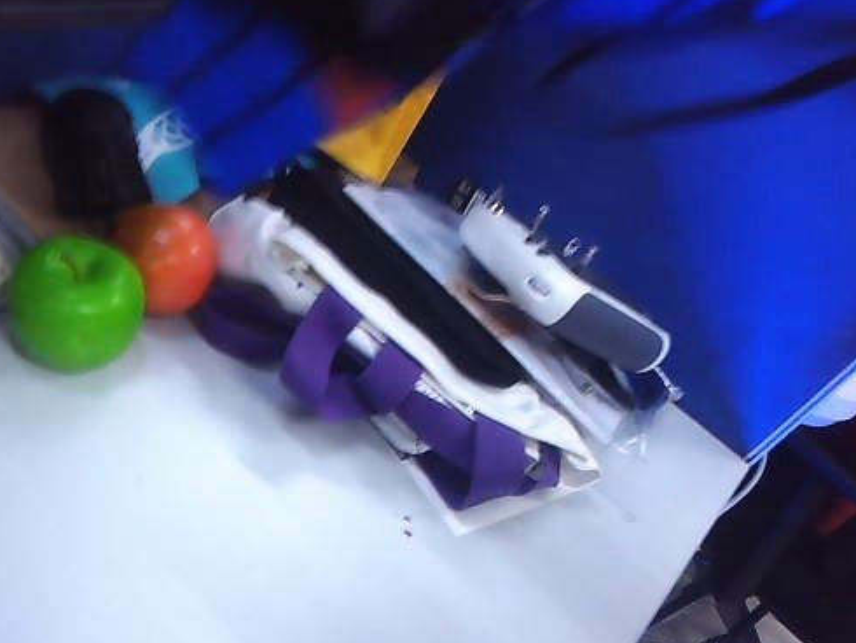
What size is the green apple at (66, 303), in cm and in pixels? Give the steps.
Real span ≈ 7.7 cm
Opposite edges: (7, 303), (144, 303)
Span in pixels = 144 - 7 = 137 px
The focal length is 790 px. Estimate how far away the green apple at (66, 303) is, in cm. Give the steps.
Depth = focal length * real span / span in pixels = 790 * 7.7 / 137 = 44.4 cm
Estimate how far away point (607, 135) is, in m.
0.690
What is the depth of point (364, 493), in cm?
51.8
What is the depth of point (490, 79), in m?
0.738
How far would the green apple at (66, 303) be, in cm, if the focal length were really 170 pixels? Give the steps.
Depth = focal length * real span / span in pixels = 170 * 7.7 / 137 = 9.6 cm
